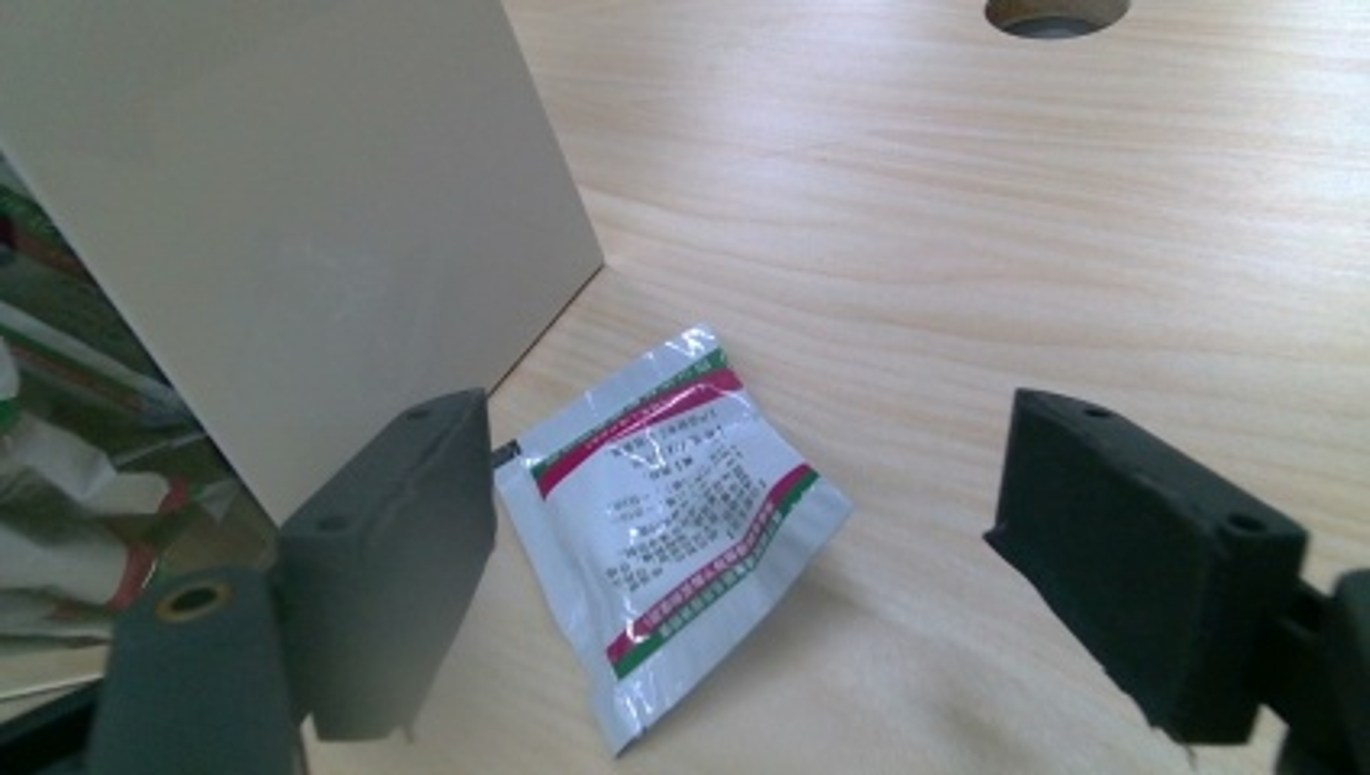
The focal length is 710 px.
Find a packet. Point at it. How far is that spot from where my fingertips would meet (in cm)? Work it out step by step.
Where the fingertips would meet: pixel (739, 427), depth ≈ 11.2 cm
Packet: pixel (676, 518), depth ≈ 17.0 cm
Forward = object depth − fingertip depth = 17.0 − 11.2 = 5.8 cm
Right of the fingertips ≈ -1.0 cm
Down from the fingertips ≈ 2.5 cm
Straight-line distance = √(forward² + right² + down²) = √(5.8² + (-1.0)² + 2.5²) = 6.4 cm
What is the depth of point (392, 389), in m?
0.177
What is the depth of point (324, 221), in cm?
14.8
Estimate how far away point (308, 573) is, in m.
0.064
